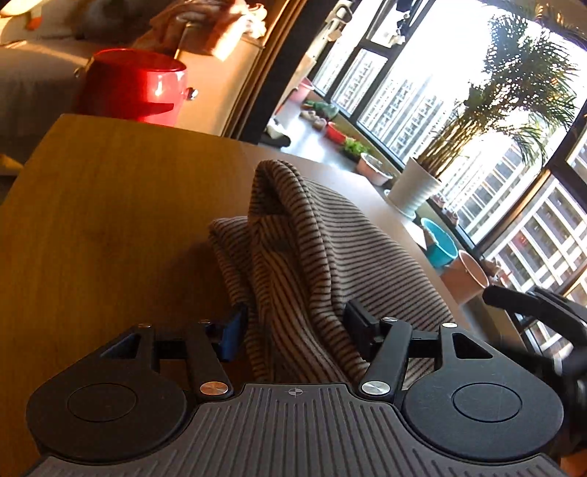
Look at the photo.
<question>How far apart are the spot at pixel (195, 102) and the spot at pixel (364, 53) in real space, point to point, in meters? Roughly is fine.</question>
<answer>About 2.99 m.</answer>
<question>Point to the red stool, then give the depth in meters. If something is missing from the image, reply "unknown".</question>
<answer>(136, 84), 0.37 m</answer>
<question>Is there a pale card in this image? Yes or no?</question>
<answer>No.</answer>
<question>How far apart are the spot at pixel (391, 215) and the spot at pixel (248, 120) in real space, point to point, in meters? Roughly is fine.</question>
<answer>About 1.12 m.</answer>
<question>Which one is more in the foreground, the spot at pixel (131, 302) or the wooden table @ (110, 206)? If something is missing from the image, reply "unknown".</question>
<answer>The spot at pixel (131, 302).</answer>
